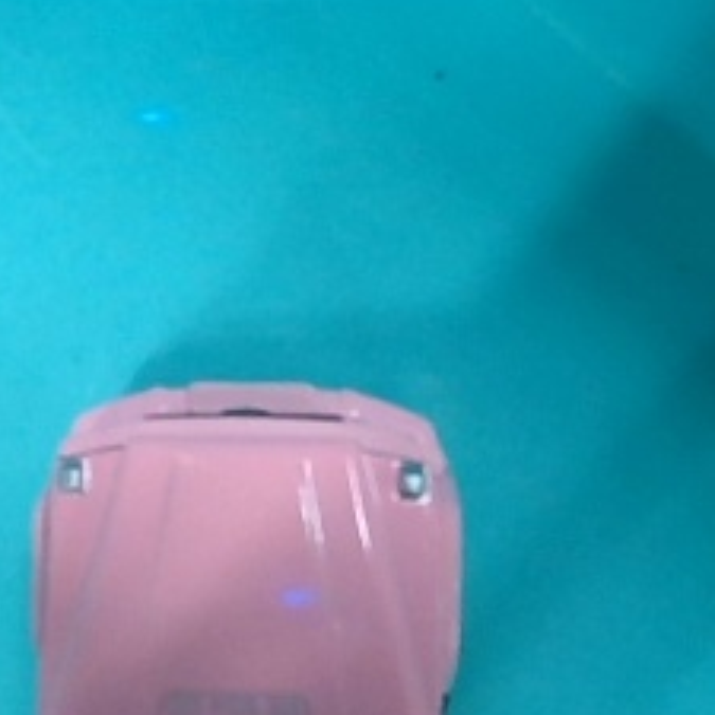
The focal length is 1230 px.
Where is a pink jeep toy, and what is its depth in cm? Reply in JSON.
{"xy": [246, 602], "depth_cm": 14.6}
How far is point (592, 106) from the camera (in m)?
0.17
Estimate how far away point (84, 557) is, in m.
0.15
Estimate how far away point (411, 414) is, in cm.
16.8
